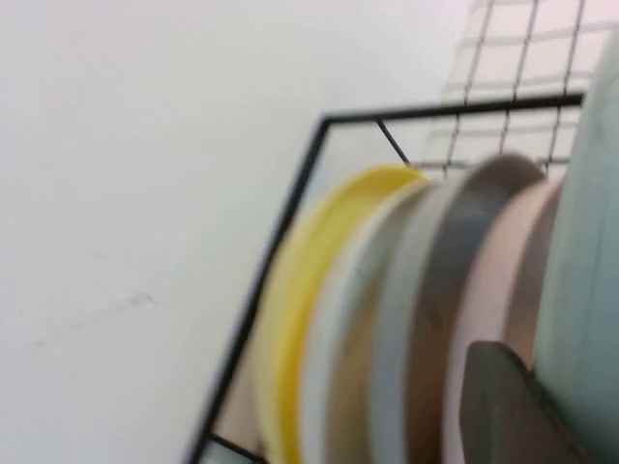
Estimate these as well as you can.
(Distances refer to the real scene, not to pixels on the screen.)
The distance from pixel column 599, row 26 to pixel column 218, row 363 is 18.8 in.
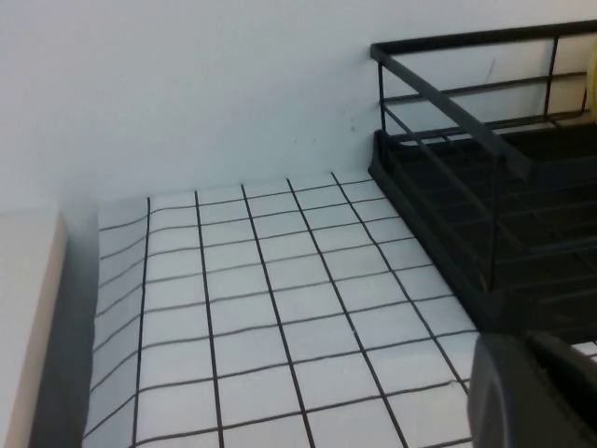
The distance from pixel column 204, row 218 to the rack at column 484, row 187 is 11.6 in.
